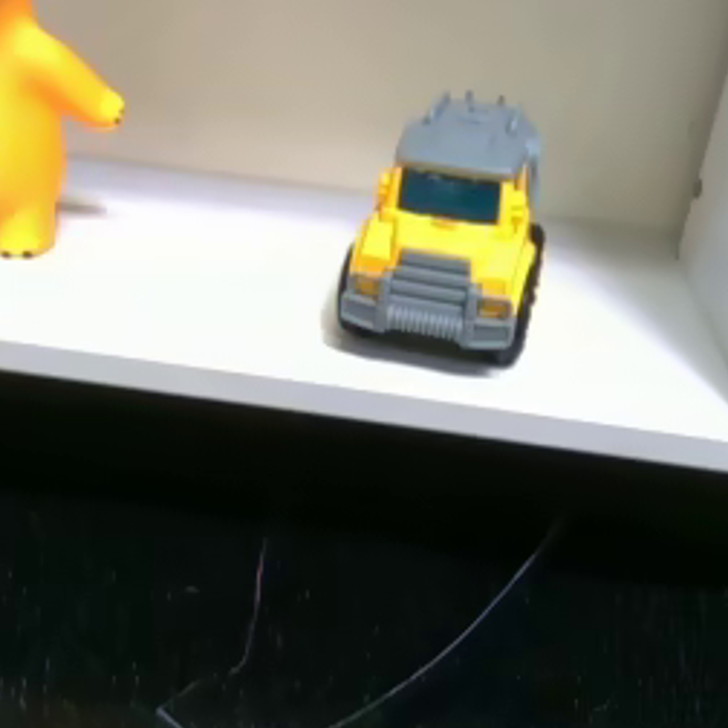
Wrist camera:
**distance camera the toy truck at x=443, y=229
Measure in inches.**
11.5in.

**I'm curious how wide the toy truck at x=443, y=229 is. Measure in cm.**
5.4cm.

